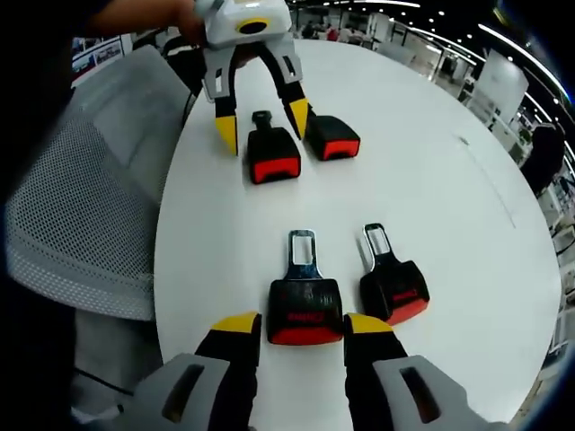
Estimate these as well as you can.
### Let me check the distance from the point at (310, 376) to the point at (377, 90).
A: 30 cm
B: 58 cm
C: 112 cm
D: 16 cm
B

### please estimate depth for the point at (377, 90)
A: 81 cm
B: 38 cm
C: 375 cm
D: 175 cm
B

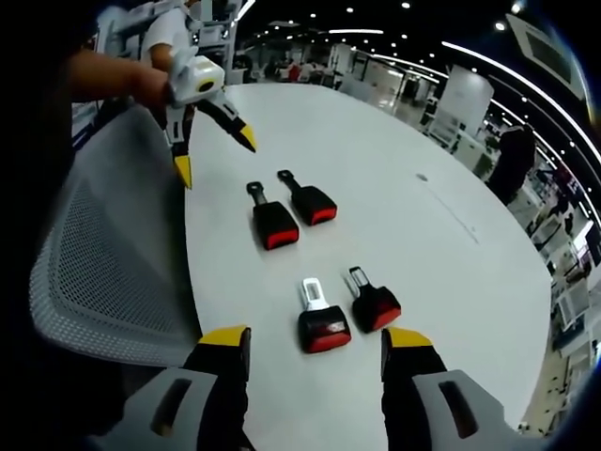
### Let me check the distance from the point at (299, 245) to the point at (346, 374).
A: 12 cm
B: 29 cm
C: 19 cm
C

### please estimate depth for the point at (374, 327)
A: 21 cm
B: 59 cm
C: 35 cm
D: 12 cm
A

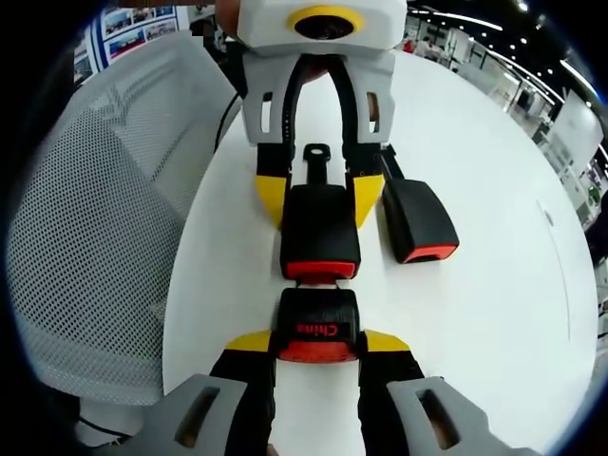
### Let me check the distance from the point at (296, 350) to the point at (386, 225).
A: 23 cm
B: 13 cm
C: 41 cm
B

### please estimate depth for the point at (275, 66)
A: 2 cm
B: 5 cm
C: 9 cm
D: 3 cm
C

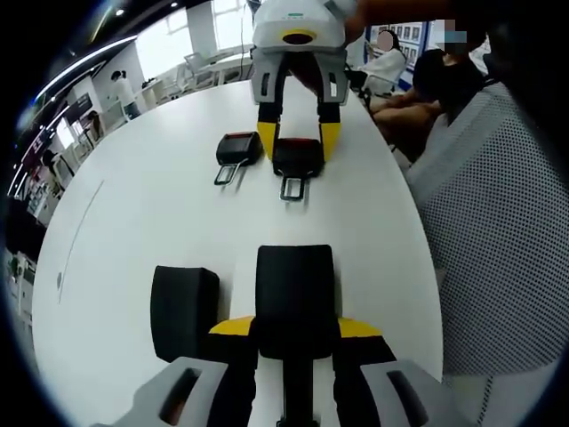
### Let me check the distance from the point at (399, 176) to the point at (246, 230).
A: 19 cm
B: 50 cm
C: 11 cm
D: 31 cm
A

### please estimate depth for the point at (308, 123)
A: 26 cm
B: 13 cm
C: 7 cm
D: 52 cm
A

